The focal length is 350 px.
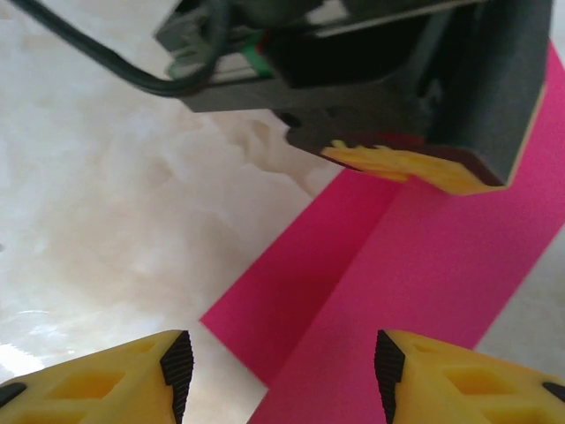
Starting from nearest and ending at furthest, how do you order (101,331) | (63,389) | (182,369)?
1. (63,389)
2. (182,369)
3. (101,331)

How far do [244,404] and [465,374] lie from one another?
9.8 cm

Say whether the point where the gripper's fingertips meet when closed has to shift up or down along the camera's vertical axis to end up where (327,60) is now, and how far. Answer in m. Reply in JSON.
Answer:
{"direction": "up", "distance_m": 0.065}

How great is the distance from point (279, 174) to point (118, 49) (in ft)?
0.316

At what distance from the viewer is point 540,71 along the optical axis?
0.279 feet

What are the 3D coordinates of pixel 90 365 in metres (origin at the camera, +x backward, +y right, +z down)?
(-0.070, -0.039, 0.031)

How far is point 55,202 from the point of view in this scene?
0.147 meters

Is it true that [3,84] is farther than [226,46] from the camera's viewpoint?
Yes

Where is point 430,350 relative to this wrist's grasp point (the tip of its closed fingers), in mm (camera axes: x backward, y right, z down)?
(16, 32, -5)

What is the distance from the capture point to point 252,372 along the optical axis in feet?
0.467

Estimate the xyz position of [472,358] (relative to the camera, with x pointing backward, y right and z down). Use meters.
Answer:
(-0.072, 0.040, 0.030)

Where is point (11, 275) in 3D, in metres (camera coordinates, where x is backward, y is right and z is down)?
(-0.140, -0.110, 0.024)

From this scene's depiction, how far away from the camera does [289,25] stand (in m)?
0.060

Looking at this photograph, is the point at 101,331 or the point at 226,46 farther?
the point at 101,331

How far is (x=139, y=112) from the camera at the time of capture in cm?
15.7

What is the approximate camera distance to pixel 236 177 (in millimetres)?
156

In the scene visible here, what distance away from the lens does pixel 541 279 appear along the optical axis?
162 mm

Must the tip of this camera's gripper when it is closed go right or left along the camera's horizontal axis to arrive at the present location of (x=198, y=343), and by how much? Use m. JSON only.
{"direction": "left", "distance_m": 0.035}

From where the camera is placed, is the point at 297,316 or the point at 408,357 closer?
the point at 408,357

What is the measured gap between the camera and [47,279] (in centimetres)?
14.1

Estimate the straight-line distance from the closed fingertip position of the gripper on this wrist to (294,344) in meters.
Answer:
0.055

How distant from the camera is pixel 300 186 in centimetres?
15.8

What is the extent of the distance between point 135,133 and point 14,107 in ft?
0.177

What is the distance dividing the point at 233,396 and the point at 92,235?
0.292ft

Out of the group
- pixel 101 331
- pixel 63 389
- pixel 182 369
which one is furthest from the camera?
pixel 101 331

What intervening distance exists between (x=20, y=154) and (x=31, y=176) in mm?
11

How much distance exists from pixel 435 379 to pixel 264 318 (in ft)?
0.294
